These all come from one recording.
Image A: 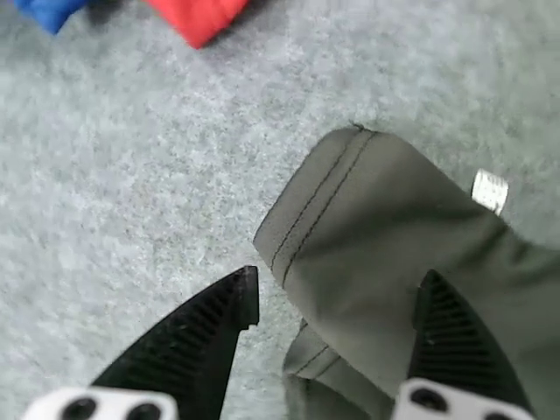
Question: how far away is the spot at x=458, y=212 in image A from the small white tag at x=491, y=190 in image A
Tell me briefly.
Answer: 0.019 meters or so.

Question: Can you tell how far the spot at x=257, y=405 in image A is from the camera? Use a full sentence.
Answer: The spot at x=257, y=405 in image A sits about 0.187 meters away.

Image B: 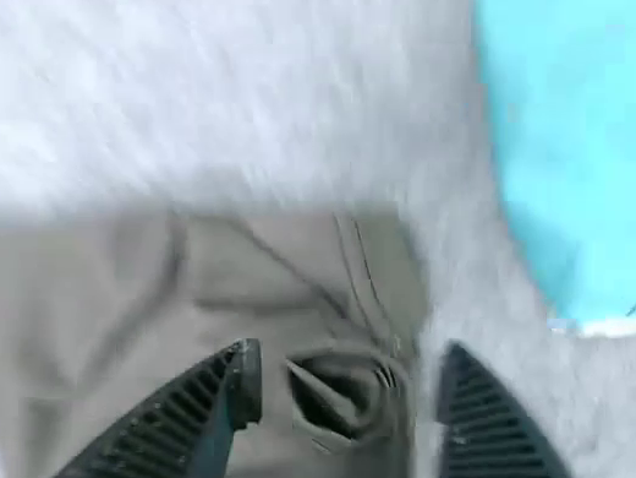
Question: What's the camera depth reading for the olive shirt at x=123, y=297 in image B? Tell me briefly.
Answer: Depth: 0.229 meters.

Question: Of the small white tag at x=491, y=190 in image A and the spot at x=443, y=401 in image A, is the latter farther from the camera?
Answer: nope

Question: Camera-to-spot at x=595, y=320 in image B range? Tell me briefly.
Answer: It's roughly 0.219 meters from the lens.

